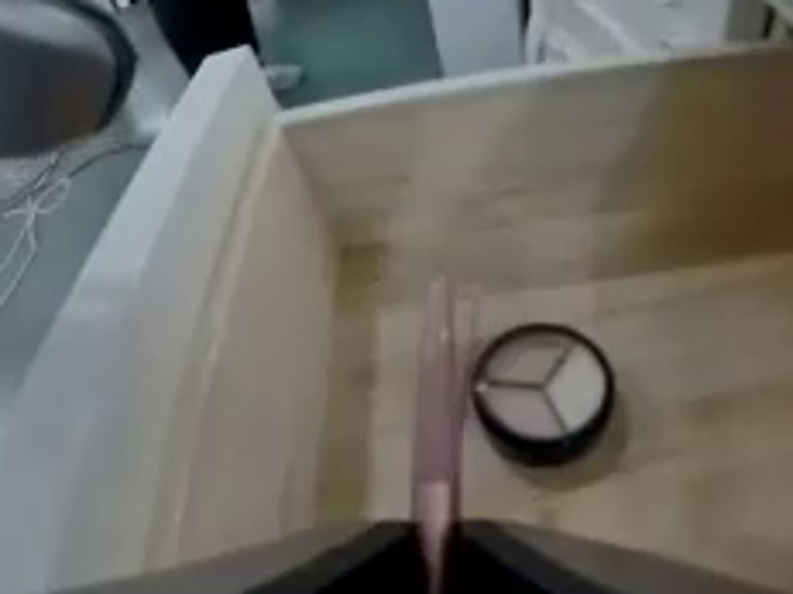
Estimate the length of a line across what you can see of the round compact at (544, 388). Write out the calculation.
Physical size ≈ 5.2 cm
Opposite edges: (544, 324), (544, 468)
Size in the image = 468 - 324 = 144 px
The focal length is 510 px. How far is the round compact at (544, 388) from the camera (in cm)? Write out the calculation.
Distance from the camera = focal length · physical size / size in the image = 510 · 5.2 / 144 = 18.4 cm
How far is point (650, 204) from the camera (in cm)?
22.6
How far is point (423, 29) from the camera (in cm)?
184.4
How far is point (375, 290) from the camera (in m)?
0.233
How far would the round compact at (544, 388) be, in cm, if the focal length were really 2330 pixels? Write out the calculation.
Distance from the camera = focal length · physical size / size in the image = 2330 · 5.2 / 144 = 84.1 cm
